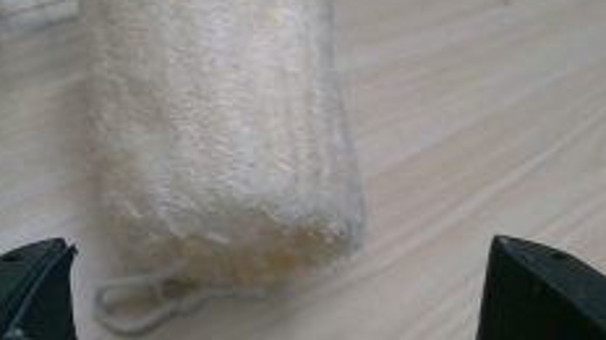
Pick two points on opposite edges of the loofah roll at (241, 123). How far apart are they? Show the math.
Physical span ~ 5.6 cm
Edge pixels: (92, 130), (346, 119)
Span in pixels = sqrt((346 - 92)**2 + (130 - 119)**2) = 254 px
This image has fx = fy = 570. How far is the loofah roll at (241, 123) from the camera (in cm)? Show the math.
Distance = focal length * physical span / span in pixels = 570 * 5.6 / 254 = 12.6 cm
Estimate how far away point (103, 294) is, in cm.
15.0
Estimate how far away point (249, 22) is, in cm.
12.0
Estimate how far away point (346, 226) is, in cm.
12.2
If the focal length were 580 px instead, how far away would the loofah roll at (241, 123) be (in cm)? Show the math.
Distance = focal length * physical span / span in pixels = 580 * 5.6 / 254 = 12.8 cm
